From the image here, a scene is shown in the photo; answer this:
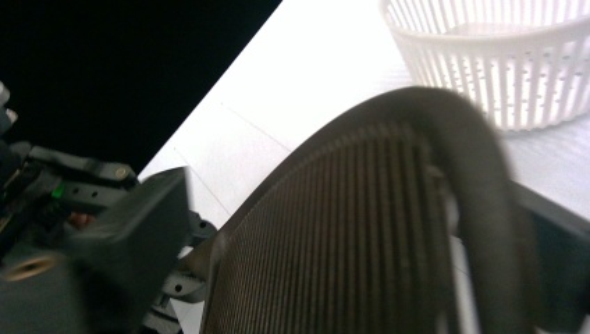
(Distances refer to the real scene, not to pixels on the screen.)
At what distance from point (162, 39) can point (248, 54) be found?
68.6 cm

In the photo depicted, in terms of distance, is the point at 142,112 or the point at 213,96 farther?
the point at 142,112

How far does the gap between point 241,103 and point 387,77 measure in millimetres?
198

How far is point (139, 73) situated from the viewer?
98.6 cm

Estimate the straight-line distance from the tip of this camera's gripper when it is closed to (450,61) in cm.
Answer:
11.9

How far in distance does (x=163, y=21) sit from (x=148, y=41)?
79 millimetres

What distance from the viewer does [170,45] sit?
39.51 inches

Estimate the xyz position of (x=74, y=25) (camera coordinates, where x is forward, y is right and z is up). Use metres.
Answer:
(0.829, -0.608, 0.389)

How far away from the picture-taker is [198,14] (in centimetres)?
101.3

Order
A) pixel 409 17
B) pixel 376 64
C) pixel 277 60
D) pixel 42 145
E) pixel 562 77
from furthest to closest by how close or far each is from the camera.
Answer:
1. pixel 42 145
2. pixel 277 60
3. pixel 376 64
4. pixel 409 17
5. pixel 562 77

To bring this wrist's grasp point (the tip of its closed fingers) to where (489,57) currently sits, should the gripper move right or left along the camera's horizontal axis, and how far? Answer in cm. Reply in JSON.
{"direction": "right", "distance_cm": 9.1}

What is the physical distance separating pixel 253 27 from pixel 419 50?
1101 millimetres

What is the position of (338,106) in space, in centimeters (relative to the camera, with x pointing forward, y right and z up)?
(30.8, 4.5, 6.1)

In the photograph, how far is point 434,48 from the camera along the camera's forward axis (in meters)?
0.17

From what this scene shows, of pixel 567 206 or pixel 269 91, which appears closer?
pixel 567 206

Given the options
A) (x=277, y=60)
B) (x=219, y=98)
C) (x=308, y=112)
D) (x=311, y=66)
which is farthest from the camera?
(x=219, y=98)

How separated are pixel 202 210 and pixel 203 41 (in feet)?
2.94

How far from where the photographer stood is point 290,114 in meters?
0.34

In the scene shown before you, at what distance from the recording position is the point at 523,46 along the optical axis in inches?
5.51

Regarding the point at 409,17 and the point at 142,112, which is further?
the point at 142,112

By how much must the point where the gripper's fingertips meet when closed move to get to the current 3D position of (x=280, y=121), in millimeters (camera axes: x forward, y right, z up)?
(234, -25, 58)

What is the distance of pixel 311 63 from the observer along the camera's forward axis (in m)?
0.36

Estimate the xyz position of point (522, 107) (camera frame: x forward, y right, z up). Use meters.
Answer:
(0.182, 0.138, 0.036)

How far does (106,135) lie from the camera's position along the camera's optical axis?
1.01 m

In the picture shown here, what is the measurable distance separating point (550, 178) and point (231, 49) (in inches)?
44.42

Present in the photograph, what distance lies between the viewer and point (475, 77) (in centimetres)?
17.2

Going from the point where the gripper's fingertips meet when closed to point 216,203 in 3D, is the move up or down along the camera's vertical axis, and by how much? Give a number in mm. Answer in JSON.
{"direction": "down", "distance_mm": 35}
